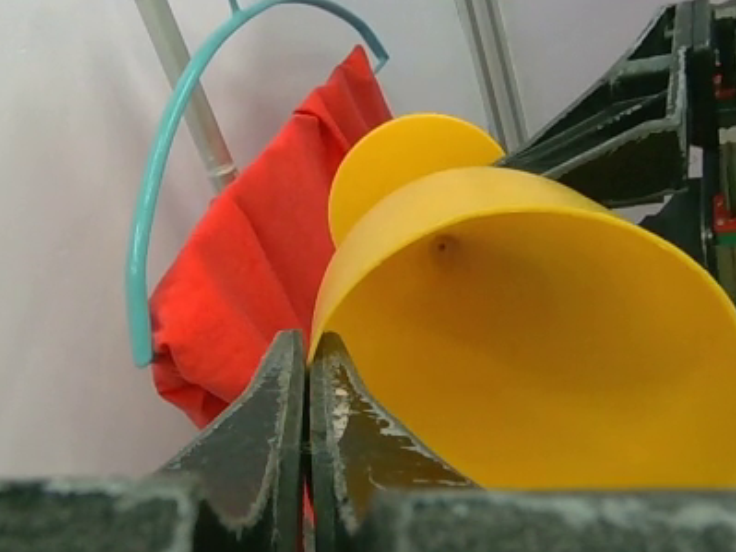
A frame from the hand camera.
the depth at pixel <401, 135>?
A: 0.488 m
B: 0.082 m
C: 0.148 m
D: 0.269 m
D
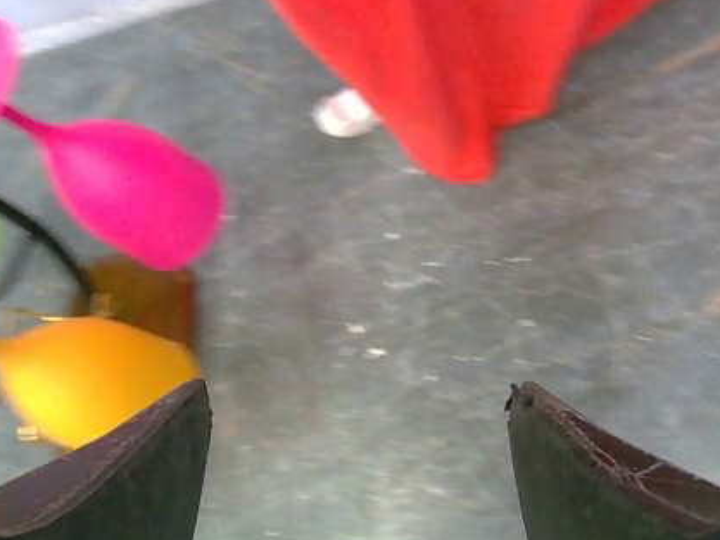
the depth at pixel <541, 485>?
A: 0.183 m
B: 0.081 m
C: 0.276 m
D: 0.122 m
D
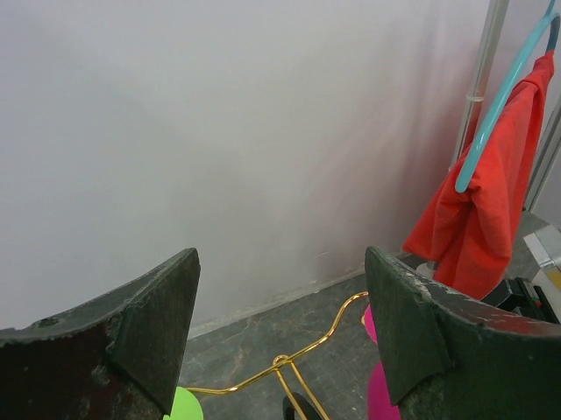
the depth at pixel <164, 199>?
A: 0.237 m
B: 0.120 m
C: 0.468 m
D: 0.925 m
C
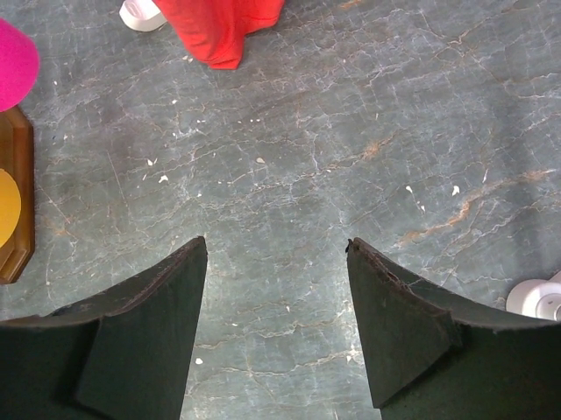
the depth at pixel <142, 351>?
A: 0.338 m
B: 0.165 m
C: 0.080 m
C
